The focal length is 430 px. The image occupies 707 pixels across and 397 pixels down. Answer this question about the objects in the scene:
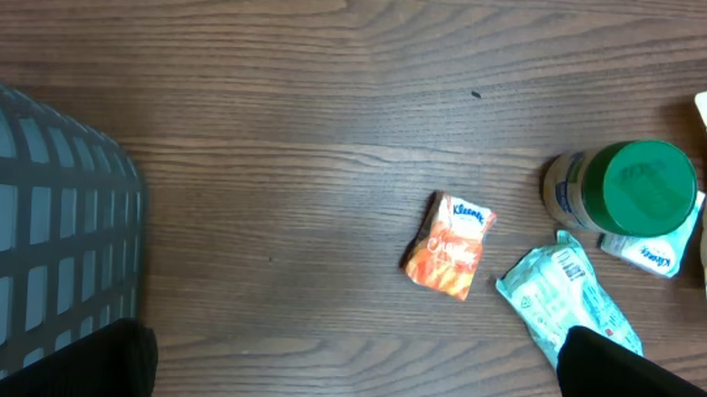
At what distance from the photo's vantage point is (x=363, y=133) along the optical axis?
1.162ft

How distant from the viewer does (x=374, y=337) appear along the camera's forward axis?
14.10 inches

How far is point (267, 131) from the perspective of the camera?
351 mm

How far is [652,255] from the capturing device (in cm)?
33.4

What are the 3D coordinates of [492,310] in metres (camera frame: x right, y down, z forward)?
(0.118, 0.095, 0.361)

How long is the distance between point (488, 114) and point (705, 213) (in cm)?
20.9

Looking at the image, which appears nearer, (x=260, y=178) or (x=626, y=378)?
(x=626, y=378)

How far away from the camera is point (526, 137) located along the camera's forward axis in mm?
360

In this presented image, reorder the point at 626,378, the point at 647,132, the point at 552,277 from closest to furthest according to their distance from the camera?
the point at 626,378 → the point at 552,277 → the point at 647,132

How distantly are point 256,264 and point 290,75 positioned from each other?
6.28 inches

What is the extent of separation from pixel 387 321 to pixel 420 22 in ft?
0.831

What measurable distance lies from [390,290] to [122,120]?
0.860 ft

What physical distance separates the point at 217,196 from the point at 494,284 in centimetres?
24.4

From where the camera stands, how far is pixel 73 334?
9.08 inches

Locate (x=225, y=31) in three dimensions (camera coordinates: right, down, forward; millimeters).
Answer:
(-106, -138, 348)

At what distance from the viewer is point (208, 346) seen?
1.158 ft

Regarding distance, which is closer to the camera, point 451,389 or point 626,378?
point 626,378

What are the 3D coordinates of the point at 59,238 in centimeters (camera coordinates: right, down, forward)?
(-14.7, 2.0, 21.1)

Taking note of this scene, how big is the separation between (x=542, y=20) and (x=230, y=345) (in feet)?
1.251

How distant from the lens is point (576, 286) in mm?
340

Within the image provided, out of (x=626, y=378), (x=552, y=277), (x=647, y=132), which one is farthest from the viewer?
(x=647, y=132)

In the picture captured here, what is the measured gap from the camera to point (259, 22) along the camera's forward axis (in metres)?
0.349
